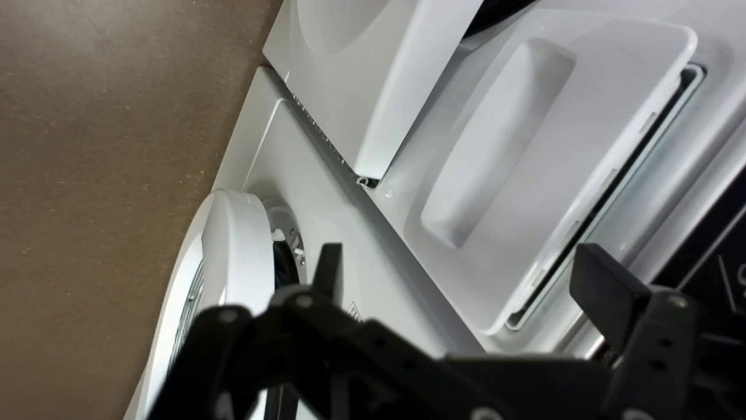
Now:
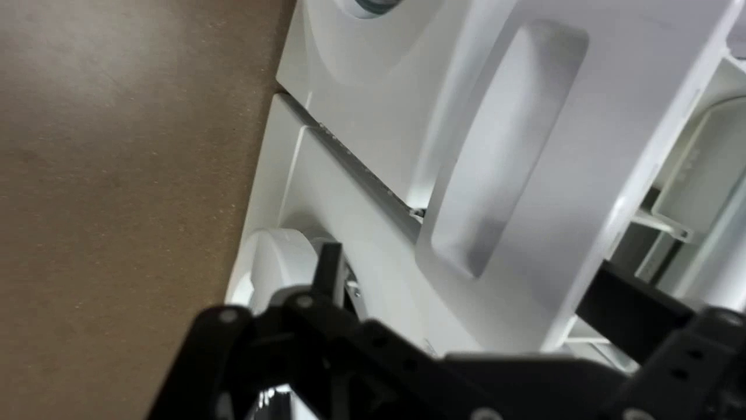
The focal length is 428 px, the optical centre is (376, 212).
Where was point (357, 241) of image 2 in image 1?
[311, 213]
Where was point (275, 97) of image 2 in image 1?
[259, 69]
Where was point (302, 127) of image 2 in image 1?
[278, 100]
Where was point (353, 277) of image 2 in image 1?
[301, 246]
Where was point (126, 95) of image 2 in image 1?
[106, 44]
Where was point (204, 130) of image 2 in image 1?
[182, 92]
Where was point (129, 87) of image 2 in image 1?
[110, 35]
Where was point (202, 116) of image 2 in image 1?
[182, 78]
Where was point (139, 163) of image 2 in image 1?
[109, 115]
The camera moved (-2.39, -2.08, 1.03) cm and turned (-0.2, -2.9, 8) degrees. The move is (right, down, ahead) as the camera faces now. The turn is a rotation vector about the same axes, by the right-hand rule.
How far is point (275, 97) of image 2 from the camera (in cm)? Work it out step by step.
Match in image 1: (259, 69)
Lens distortion: small
With the camera's turn undone = (259, 69) rotated by (0.2, 2.9, -8) degrees = (263, 85)
Parallax in x = 263 - 275 = -12 px
Pixels from centre = 263 - 376 = -113 px
Depth = (focal length * move right - pixels from centre * move ahead) / parallax = (428 * (-2.39) - (-113) * 1.03) / (-12) = (-1022.92 - (-116.39)) / (-12) = -906.53 / (-12) = 75.5 cm
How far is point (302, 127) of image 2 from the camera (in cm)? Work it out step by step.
Match in image 1: (278, 100)
Lens distortion: small
With the camera's turn undone = (278, 100) rotated by (0.2, 2.9, -8) degrees = (286, 113)
Parallax in x = 286 - 302 = -16 px
Pixels from centre = 286 - 376 = -90 px
Depth = (focal length * move right - pixels from centre * move ahead) / parallax = (428 * (-2.39) - (-90) * 1.03) / (-16) = (-1022.92 - (-92.7)) / (-16) = -930.22 / (-16) = 58.1 cm
